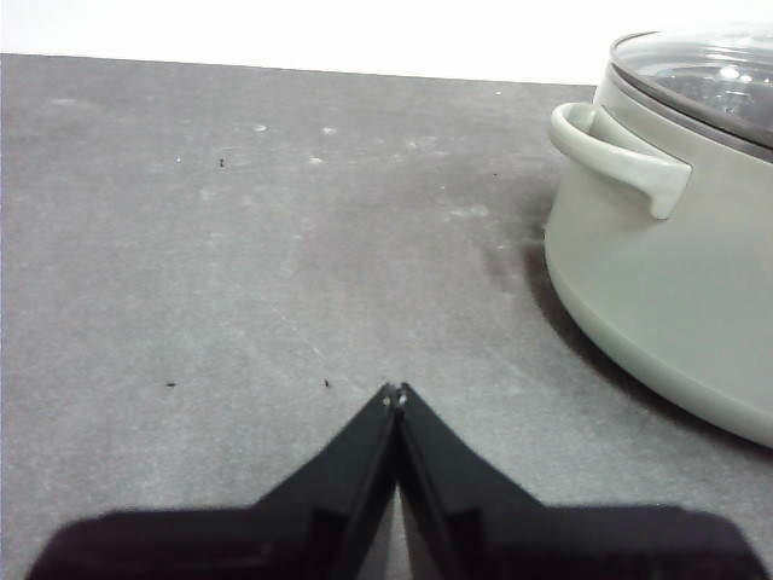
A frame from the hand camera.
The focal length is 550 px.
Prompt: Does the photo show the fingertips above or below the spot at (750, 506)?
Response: above

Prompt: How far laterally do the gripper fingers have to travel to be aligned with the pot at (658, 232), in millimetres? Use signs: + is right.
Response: 112

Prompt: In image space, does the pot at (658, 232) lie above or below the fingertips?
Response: above

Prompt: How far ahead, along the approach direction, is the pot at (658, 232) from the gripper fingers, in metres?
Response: 0.11

